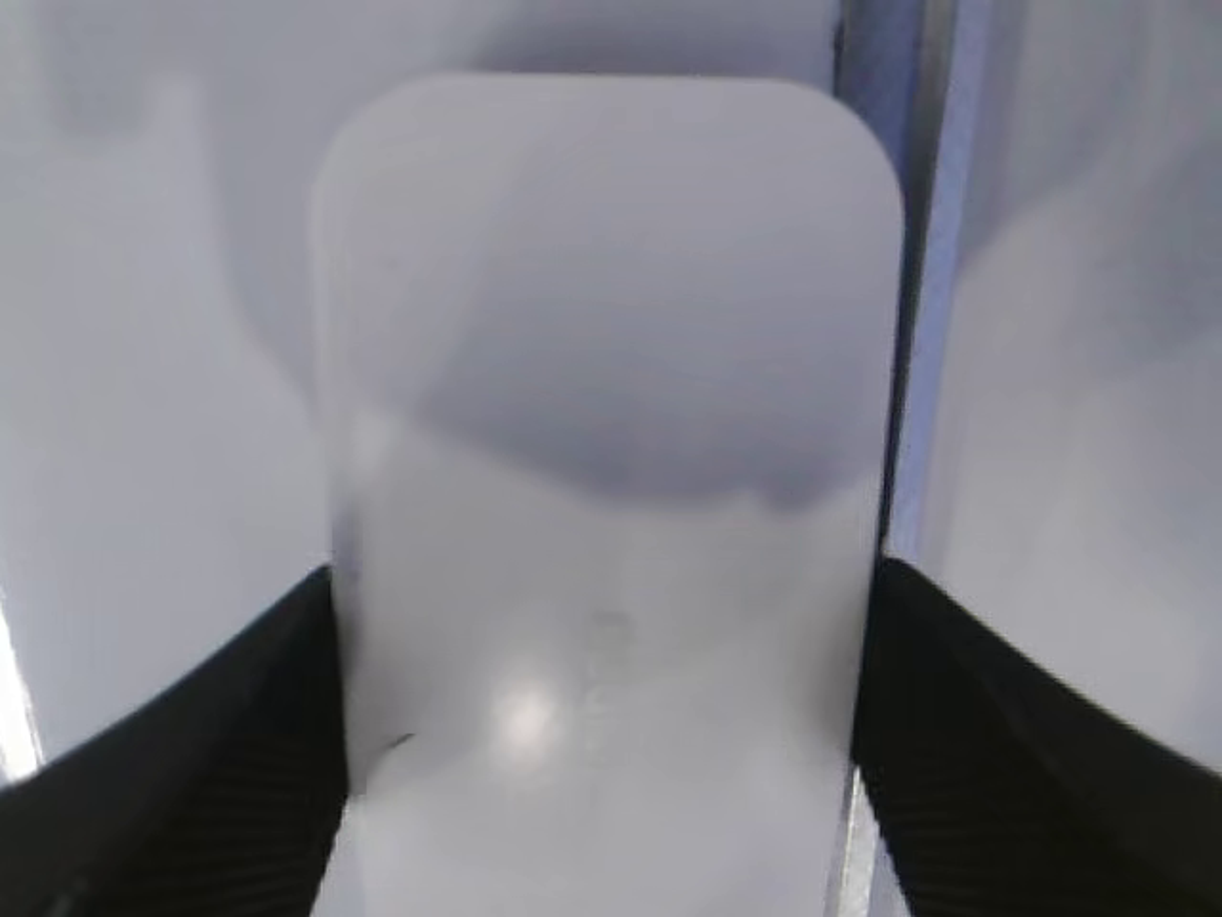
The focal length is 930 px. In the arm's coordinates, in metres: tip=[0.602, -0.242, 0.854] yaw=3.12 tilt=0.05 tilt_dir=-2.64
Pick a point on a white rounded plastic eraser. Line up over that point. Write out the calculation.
White rounded plastic eraser: at (608, 497)
Going straight down, the gripper lands at: (606, 620)
Offset right in the picture ≈ -0.001 m
Offset up in the picture ≈ 0.026 m
Picture right, in the arm's axes = (cos(yaw), sin(yaw)) = (cos(3.12), sin(3.12)) = (-1.000, 0.022)
Picture up, in the arm's axes = (-sin(yaw), cos(yaw)) = (-0.022, -1.000)
Move = offset right * picture right + offset up * picture up = -0.001 * (-1.000, 0.022) + 0.026 * (-0.022, -1.000) = (0.000, -0.026) m
Goal = tip + move = (0.602, -0.242) + (0.000, -0.026) = (0.602, -0.268) m
Distance to move = sqrt(0.000^2 + (-0.026)^2) = 0.026 m
Lined up before the move (within 0.02 m)? 0.026 >= 0.02, so no
